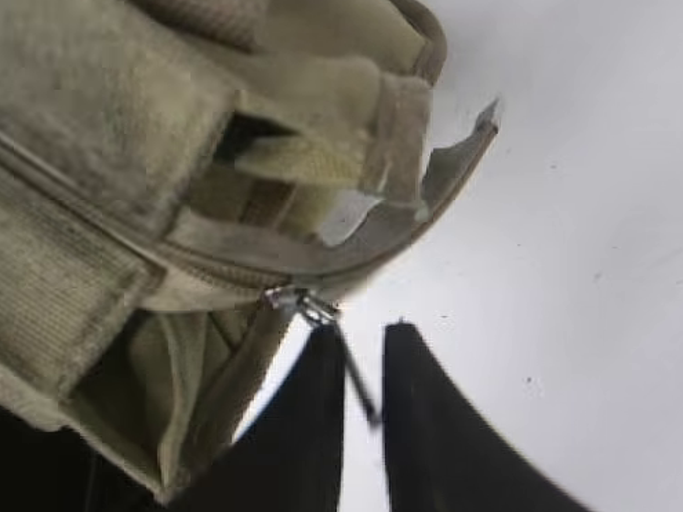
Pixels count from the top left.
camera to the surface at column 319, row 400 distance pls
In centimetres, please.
The depth is 9.3 cm.
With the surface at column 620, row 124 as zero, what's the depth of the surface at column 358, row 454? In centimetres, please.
Roughly 5.2 cm.
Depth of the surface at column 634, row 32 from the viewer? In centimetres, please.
I'd estimate 28.8 cm.
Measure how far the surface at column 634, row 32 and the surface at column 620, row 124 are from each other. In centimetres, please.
It's about 4.0 cm.
